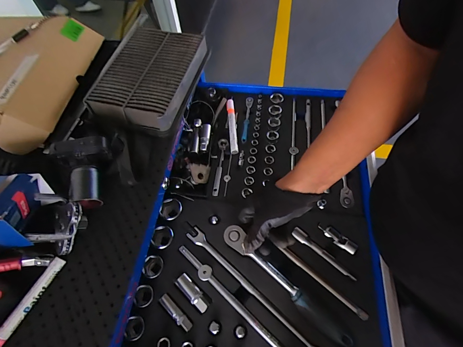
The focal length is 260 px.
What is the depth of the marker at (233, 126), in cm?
57.2
